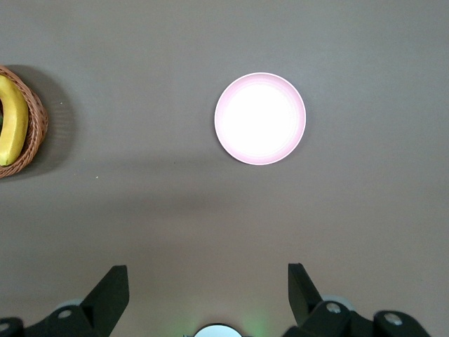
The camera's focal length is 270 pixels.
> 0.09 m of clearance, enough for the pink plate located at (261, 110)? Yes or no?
No.
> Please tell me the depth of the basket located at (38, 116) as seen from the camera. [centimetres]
Along the camera's viewing axis, the basket located at (38, 116) is 54 cm out.
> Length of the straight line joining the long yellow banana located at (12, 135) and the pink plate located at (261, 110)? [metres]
Going straight from the long yellow banana located at (12, 135) to the pink plate located at (261, 110) covers 0.52 m.
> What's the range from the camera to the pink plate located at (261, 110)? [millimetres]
The pink plate located at (261, 110) has a depth from the camera of 591 mm.
